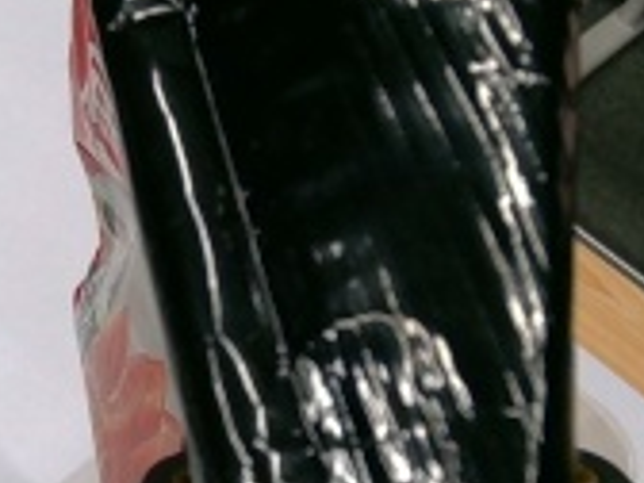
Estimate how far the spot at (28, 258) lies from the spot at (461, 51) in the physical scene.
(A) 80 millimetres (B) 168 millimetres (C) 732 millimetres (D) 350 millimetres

D

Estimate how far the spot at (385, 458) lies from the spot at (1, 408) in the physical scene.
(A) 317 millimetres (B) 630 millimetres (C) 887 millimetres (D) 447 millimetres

A

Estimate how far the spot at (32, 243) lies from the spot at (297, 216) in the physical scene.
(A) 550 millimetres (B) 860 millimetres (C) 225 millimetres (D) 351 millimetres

D

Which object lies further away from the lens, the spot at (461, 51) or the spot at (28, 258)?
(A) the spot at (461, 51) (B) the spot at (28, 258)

B

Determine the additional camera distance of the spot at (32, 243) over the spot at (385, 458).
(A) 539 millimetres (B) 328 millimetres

B

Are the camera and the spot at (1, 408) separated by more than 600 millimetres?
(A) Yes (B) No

B

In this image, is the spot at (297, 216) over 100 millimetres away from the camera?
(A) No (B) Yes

A

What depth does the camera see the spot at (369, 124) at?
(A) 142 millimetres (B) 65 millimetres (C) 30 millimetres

B

